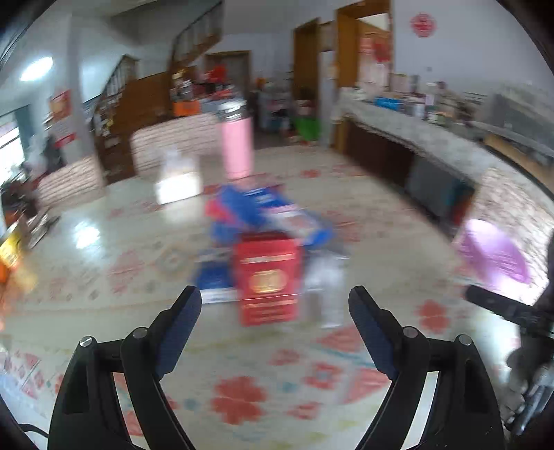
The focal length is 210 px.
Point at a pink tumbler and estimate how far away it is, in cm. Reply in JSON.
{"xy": [237, 146], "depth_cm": 45.0}
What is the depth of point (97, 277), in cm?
26.3
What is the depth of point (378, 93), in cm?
129.9
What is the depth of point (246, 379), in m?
0.170
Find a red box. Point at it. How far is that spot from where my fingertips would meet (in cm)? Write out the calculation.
Where the fingertips would meet: at (275, 285), depth ~ 13.1 cm
Red box: at (268, 261), depth ~ 18.4 cm
Ahead = object depth - fingertip depth = 18.4 - 13.1 = 5.3 cm
Right of the fingertips ~ -0.6 cm
Down from the fingertips ~ -0.8 cm
Distance = sqrt(ahead**2 + right**2 + down**2) = sqrt(5.3**2 + (-0.6)**2 + (-0.8)**2) = 5.4 cm
